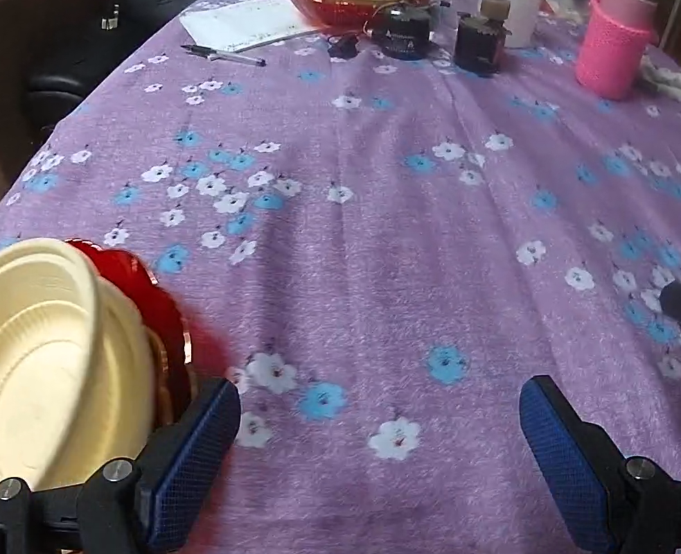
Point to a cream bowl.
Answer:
(12, 381)

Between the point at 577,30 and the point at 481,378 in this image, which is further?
the point at 577,30

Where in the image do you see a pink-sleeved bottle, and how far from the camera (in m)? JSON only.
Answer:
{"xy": [614, 34], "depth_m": 0.345}

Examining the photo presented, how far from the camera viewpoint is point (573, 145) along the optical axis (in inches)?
13.60

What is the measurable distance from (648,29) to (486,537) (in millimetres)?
513

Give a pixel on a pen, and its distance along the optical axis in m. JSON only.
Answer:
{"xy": [223, 55], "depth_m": 0.446}

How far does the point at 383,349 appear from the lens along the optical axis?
231 millimetres

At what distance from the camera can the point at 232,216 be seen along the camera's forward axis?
0.959 ft

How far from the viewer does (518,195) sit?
30.2 cm

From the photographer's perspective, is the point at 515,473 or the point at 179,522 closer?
the point at 179,522

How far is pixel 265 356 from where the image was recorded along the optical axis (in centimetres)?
22.7

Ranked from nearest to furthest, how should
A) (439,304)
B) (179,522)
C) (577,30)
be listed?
(179,522), (439,304), (577,30)

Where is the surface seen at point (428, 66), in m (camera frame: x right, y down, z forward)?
(0.095, -0.236, 0.430)

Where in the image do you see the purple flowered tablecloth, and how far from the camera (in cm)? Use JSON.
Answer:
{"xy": [400, 228], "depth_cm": 28.4}

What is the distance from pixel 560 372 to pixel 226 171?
27.7cm

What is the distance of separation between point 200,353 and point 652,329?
11.25 inches

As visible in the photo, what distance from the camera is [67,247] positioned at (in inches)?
6.46

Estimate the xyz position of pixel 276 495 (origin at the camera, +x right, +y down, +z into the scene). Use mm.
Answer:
(-32, 103, 183)

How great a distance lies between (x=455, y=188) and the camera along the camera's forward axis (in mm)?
307

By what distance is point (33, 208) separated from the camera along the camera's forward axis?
0.297m

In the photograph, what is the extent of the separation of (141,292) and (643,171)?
16.91 inches
